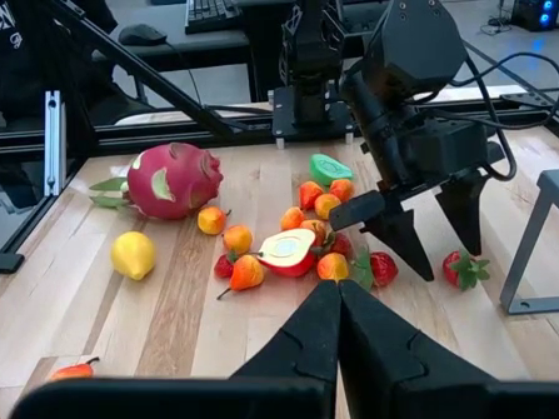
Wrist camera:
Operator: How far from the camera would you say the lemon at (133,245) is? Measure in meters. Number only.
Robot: 0.402
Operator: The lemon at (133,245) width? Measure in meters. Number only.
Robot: 0.043
